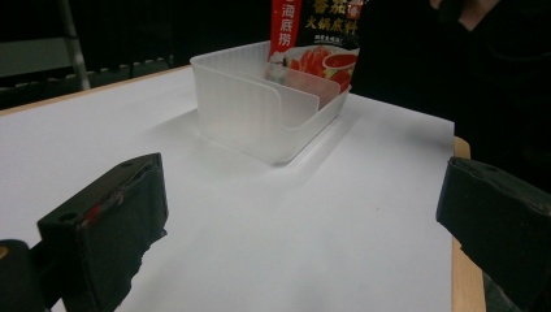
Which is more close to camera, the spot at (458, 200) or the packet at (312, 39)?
The spot at (458, 200) is closer to the camera.
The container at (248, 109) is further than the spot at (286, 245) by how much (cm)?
It's 6.2 cm farther away.
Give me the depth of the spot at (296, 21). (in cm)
About 41.6 cm.
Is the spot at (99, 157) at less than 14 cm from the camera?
no
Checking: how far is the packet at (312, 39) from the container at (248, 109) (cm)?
I get 19.1 cm.
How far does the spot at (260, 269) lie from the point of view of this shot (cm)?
21.2 cm, roughly.
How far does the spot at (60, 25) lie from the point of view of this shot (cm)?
Approximately 164.6 cm.
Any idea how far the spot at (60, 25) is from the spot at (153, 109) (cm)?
I get 179.7 cm.
